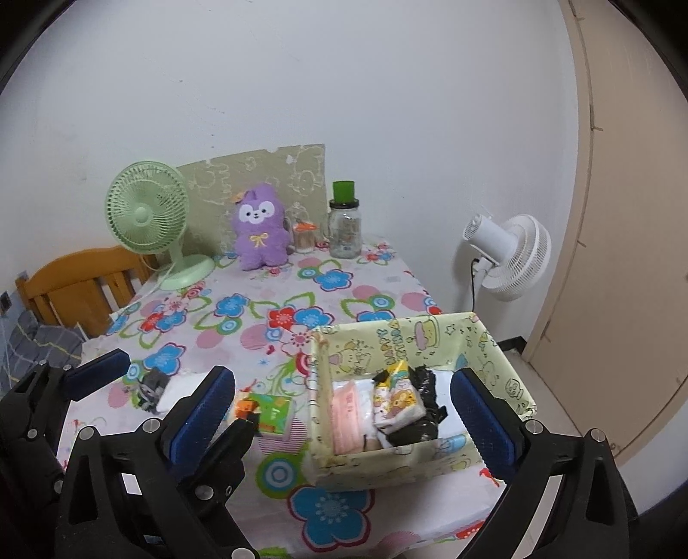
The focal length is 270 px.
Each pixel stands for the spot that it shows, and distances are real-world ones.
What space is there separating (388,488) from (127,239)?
2.151 ft

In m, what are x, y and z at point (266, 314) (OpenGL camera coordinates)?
(-0.138, -0.037, -0.472)

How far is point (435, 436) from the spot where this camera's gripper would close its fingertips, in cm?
16.6

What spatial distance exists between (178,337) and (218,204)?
41.6cm

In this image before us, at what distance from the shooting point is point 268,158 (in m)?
0.624

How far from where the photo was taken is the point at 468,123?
626mm

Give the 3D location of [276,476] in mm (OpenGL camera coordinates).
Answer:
(-70, -193, -228)

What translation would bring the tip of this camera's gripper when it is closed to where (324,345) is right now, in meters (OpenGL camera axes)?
(-0.020, -0.019, -0.157)

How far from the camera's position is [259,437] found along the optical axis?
0.268 metres

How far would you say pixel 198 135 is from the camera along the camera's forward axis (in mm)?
545

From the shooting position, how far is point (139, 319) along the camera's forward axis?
465 mm

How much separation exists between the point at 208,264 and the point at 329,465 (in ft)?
2.079

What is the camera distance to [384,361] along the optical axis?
1.014 feet

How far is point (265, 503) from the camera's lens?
0.199 meters

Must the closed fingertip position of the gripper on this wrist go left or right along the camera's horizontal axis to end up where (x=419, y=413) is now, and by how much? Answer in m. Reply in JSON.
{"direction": "right", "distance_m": 0.074}

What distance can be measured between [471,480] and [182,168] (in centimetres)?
88.8

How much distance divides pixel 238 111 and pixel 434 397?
2.474ft

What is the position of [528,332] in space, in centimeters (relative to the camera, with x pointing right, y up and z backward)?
(104.3, -21.2, -120.7)

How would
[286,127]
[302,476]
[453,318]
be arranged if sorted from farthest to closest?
[286,127] → [453,318] → [302,476]

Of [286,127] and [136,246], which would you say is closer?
[136,246]

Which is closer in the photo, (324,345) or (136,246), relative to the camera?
(324,345)

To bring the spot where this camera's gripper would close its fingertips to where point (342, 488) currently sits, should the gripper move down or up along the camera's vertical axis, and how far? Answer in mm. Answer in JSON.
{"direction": "down", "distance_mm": 134}

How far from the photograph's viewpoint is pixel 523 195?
0.775 m

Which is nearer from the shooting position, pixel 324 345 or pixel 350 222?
pixel 324 345

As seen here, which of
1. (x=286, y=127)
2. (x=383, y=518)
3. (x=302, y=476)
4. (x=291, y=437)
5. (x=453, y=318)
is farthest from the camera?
(x=286, y=127)

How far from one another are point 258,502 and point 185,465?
0.216 m

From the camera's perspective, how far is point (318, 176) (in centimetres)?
67.5
